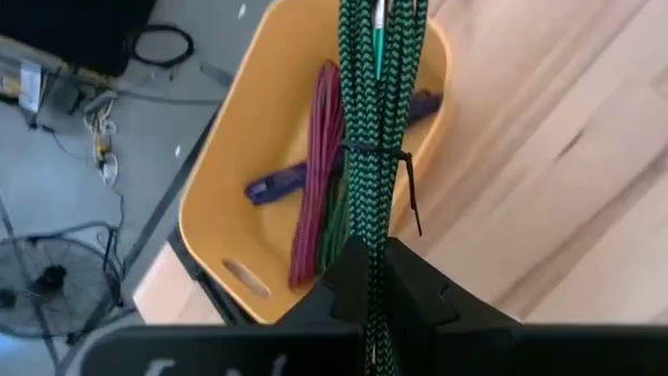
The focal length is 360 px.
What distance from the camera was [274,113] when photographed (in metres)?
0.29

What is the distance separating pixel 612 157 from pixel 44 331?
6.397ft

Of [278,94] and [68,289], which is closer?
[278,94]

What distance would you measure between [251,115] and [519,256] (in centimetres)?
21.7

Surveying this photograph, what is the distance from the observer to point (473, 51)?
25.7 centimetres

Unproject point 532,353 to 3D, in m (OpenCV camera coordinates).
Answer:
(0.020, 0.017, 0.035)

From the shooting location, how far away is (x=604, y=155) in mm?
210

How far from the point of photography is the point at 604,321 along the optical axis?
0.20 metres

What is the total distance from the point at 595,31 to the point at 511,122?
0.07 m

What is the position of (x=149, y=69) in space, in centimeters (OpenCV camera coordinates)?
(-98.0, -62.7, 191.5)

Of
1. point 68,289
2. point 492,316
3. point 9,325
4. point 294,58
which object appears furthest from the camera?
point 68,289

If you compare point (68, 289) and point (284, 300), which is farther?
point (68, 289)

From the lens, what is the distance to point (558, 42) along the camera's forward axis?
23.0 cm

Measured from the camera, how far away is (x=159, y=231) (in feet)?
5.65

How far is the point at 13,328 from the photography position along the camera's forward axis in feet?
4.66

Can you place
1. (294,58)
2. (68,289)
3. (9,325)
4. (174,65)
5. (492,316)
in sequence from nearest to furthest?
1. (492,316)
2. (294,58)
3. (9,325)
4. (68,289)
5. (174,65)

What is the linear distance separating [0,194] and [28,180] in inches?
16.23

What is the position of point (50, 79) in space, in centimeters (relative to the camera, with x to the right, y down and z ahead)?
(-167.0, -63.7, 213.3)

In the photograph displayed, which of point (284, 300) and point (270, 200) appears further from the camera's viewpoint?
point (270, 200)

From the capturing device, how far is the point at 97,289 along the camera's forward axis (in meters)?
1.67

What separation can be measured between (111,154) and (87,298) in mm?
791

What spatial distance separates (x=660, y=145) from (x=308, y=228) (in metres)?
0.22

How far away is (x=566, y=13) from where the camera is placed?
0.23 metres
